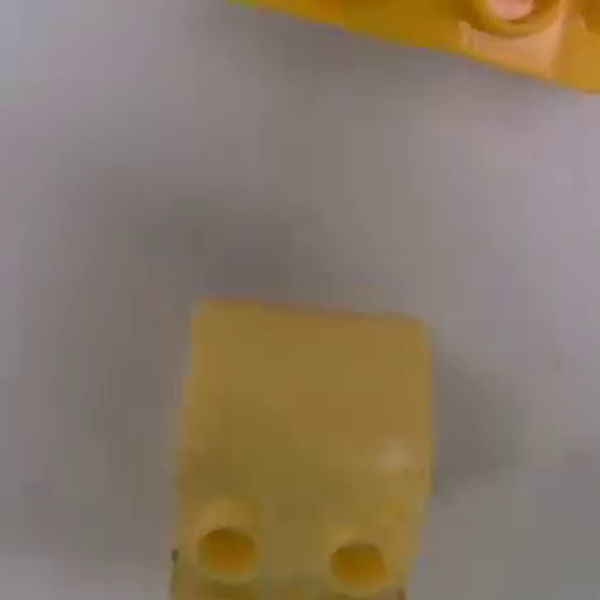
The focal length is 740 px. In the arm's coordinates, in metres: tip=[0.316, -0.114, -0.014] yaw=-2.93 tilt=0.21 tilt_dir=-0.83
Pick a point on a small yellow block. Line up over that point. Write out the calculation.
Small yellow block: at (302, 484)
Spot straight below the gripper: (280, 529)
Error right in the image ≈ 0.003 m
Error up in the image ≈ 0.012 m
Image right, in the arm's axes = (cos(yaw), sin(yaw)) = (cos(-2.93), sin(-2.93)) = (-0.978, -0.210)
Image up, in the arm's axes = (-sin(yaw), cos(yaw)) = (0.210, -0.978)
Move = error right × image right + error up × image up = 0.003 × (-0.978, -0.210) + 0.012 × (0.210, -0.978) = (0.000, -0.012) m
New position = tip + move = (0.316, -0.114) + (0.000, -0.012) = (0.316, -0.126) m
Distance to move = √(0.000² + (-0.012)²) = 0.012 m
Already lined up (within 0.02 m)? 0.012 < 0.02, so yes
